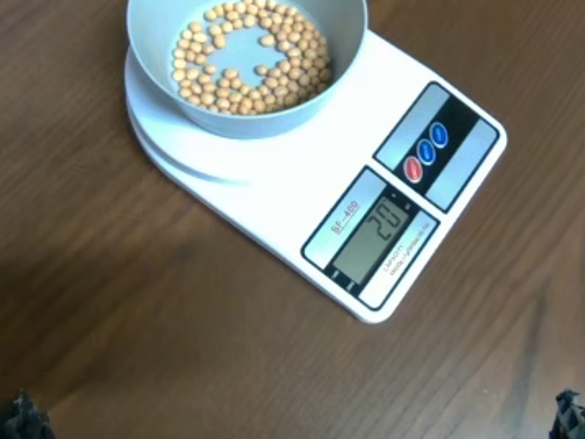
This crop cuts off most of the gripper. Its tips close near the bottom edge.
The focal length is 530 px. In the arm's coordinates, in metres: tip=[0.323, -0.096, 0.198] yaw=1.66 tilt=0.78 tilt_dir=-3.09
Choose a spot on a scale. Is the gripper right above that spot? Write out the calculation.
Scale: pixel (344, 192)
Where the gripper would land: (289, 426)
Gap right in the picture ≈ 0.031 m
Gap up in the picture ≈ 0.129 m
Picture right, in the arm's axes = (cos(yaw), sin(yaw)) = (cos(1.66), sin(1.66)) = (-0.089, 0.996)
Picture up, in the arm's axes = (-sin(yaw), cos(yaw)) = (-0.996, -0.089)
Move = gap right × picture right + gap up × picture up = 0.031 × (-0.089, 0.996) + 0.129 × (-0.996, -0.089) = (-0.131, 0.019) m
Target = tip + move = (0.323, -0.096) + (-0.131, 0.019) = (0.192, -0.077) m
Distance to move = √((-0.131)² + 0.019²) = 0.132 m
Lined up (within 0.02 m)? 0.132 ≥ 0.02, so no
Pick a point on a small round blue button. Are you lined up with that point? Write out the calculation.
Small round blue button: pixel (439, 135)
Where the gripper would land: (289, 426)
Gap right in the picture ≈ 0.089 m
Gap up in the picture ≈ 0.170 m
Picture right, in the arm's axes = (cos(yaw), sin(yaw)) = (cos(1.66), sin(1.66)) = (-0.089, 0.996)
Picture up, in the arm's axes = (-sin(yaw), cos(yaw)) = (-0.996, -0.089)
Move = gap right × picture right + gap up × picture up = 0.089 × (-0.089, 0.996) + 0.170 × (-0.996, -0.089) = (-0.177, 0.074) m
Target = tip + move = (0.323, -0.096) + (-0.177, 0.074) = (0.146, -0.022) m
Distance to move = √((-0.177)² + 0.074²) = 0.192 m
Lined up (within 0.02 m)? 0.192 ≥ 0.02, so no
